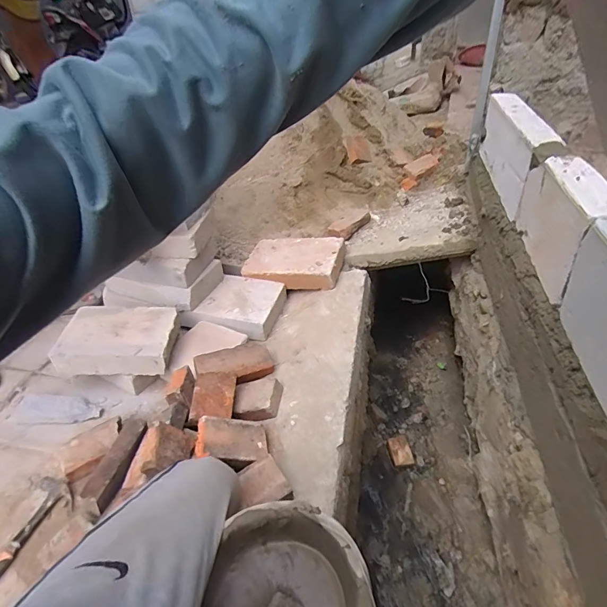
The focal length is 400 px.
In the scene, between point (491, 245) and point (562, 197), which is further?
point (491, 245)

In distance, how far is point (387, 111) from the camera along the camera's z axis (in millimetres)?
2028

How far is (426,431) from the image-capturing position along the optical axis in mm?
1343

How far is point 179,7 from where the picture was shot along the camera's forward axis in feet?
0.645

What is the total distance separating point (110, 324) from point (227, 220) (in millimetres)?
664

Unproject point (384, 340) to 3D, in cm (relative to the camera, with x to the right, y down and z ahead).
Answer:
(37.6, 17.0, 185.4)

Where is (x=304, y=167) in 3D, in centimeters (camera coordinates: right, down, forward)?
(0.3, -57.6, 170.6)

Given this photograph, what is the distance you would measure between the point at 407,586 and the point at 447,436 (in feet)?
1.530

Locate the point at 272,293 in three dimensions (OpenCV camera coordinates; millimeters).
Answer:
(-101, -32, 1322)

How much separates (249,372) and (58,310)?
2.854 ft

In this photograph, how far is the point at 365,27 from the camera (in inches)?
7.45

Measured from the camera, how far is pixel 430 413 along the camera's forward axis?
1.401 metres

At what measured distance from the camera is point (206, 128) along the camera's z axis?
0.675 ft

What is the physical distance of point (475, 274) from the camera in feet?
4.155

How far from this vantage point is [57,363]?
1098 millimetres

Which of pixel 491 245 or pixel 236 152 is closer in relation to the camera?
pixel 236 152

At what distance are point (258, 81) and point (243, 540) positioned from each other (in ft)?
2.141

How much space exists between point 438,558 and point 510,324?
629 millimetres

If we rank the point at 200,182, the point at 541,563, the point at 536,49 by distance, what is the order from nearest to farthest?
the point at 200,182, the point at 541,563, the point at 536,49

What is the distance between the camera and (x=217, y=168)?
22.8 centimetres

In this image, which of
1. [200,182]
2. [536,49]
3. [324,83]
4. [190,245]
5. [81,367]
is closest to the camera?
[324,83]

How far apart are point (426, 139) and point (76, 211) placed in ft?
6.919
